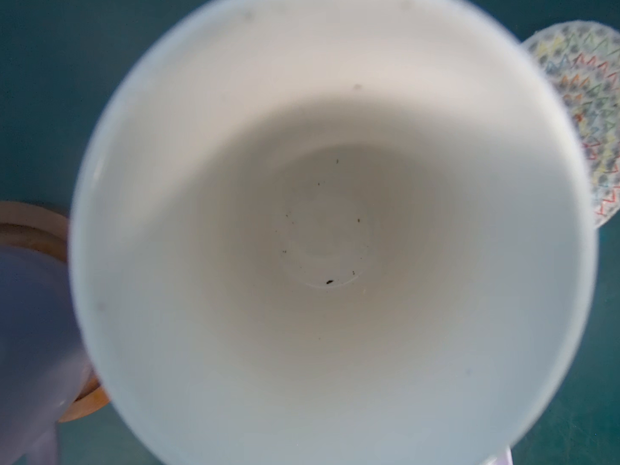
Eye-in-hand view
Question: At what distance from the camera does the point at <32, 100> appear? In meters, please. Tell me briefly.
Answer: The camera is separated from the point at <32, 100> by 0.155 m.

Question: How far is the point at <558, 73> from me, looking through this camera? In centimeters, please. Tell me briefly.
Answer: In camera coordinates, the point at <558, 73> has a depth of 14.7 cm.

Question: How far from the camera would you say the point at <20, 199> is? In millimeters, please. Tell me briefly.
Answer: The estimated depth of the point at <20, 199> from the camera is 160 mm.

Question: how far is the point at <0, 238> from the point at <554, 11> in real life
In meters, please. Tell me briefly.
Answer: From the point at <554, 11> to the point at <0, 238> it is 0.300 m.

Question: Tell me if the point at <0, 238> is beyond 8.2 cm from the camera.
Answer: Yes.

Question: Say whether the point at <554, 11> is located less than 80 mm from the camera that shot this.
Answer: No.

